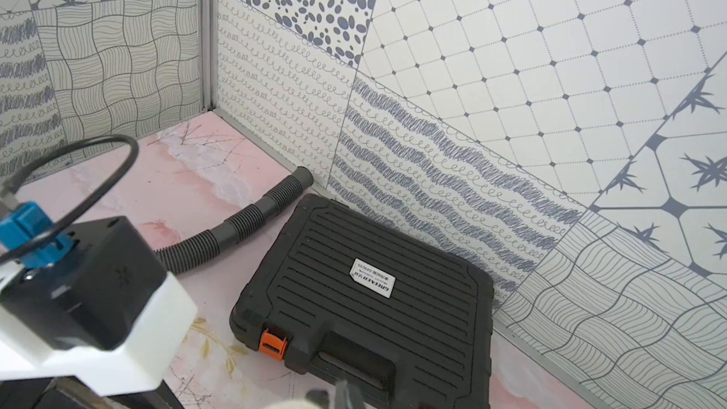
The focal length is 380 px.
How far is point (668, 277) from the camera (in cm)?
50.8
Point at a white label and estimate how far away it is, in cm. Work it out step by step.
Location: (365, 274)
Endpoints: (351, 268), (391, 287)
Span in pixels = √((391 − 351)² + (287 − 268)²) = 44 px
True span ≈ 6.9 cm
Distance = focal length × true span / span in pixels = 380 × 6.9 / 44 = 59.6 cm
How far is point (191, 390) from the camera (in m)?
0.508
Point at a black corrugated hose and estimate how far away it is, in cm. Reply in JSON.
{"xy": [184, 255], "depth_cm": 60.4}
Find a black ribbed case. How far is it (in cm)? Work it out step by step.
Location: (407, 343)
Endpoints: (265, 255), (490, 373)
Span in pixels = √((490 − 265)² + (373 − 255)²) = 254 px
True span ≈ 36.1 cm
Distance = focal length × true span / span in pixels = 380 × 36.1 / 254 = 54.0 cm
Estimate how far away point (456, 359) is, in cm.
53.5
